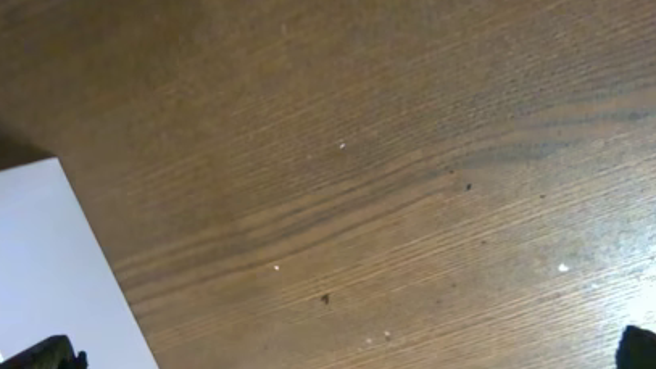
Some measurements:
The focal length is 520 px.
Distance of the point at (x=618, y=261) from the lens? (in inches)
10.6 in
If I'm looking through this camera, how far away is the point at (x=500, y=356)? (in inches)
11.2 in
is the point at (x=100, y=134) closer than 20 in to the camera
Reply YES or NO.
YES
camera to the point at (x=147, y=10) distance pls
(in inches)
10.5 in
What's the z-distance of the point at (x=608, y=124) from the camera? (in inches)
10.0 in
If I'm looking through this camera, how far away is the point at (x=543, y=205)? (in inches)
10.5 in
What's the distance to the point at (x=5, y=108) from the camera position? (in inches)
11.2 in
